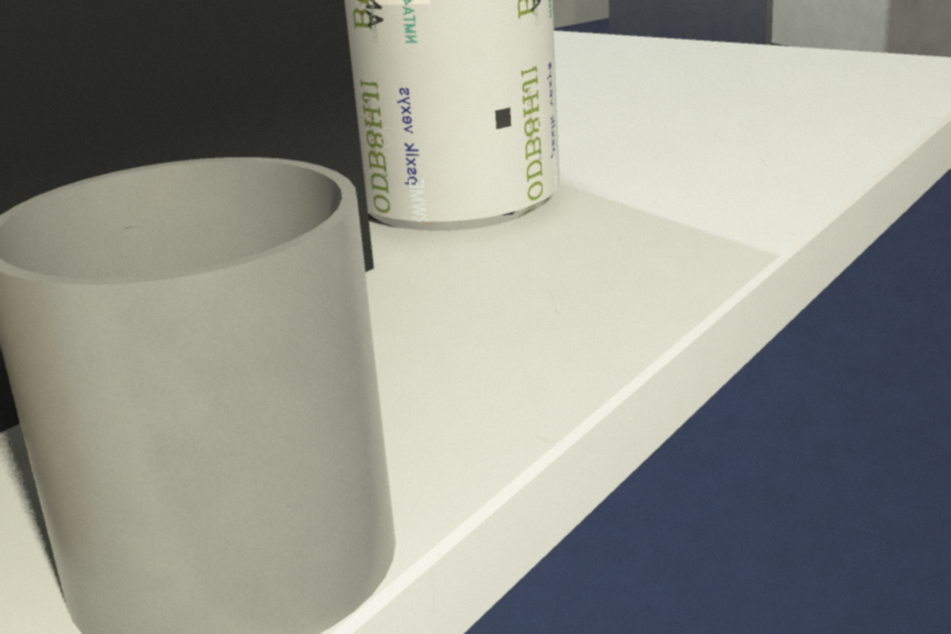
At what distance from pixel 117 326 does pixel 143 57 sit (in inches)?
6.33

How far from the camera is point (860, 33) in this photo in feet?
11.803

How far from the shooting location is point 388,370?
368 mm

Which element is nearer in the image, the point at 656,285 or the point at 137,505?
the point at 137,505

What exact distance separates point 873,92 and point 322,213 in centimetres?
43.3

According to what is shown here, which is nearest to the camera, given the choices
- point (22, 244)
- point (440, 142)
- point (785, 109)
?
point (22, 244)

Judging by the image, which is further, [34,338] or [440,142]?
[440,142]

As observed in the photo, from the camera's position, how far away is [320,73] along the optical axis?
15.99 inches

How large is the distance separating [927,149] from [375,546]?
387 millimetres

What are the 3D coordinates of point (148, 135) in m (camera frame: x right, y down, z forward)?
(-0.098, -0.054, 0.363)

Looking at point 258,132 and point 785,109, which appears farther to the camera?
point 785,109

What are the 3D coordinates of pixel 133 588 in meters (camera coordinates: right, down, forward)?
(-0.069, 0.055, 0.244)

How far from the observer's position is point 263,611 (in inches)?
9.74

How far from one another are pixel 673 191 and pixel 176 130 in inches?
8.57

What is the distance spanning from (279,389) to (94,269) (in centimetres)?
7.3

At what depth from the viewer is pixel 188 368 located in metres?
0.223

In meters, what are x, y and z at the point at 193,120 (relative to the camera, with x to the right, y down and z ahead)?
(-0.087, -0.060, 0.373)

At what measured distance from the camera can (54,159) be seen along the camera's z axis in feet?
1.123

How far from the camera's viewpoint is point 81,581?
0.251 meters

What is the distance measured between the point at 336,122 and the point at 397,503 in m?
0.164

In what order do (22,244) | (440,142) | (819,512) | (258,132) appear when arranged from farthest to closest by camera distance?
(819,512) → (440,142) → (258,132) → (22,244)

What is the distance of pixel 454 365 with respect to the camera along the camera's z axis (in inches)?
14.53

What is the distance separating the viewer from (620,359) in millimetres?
365
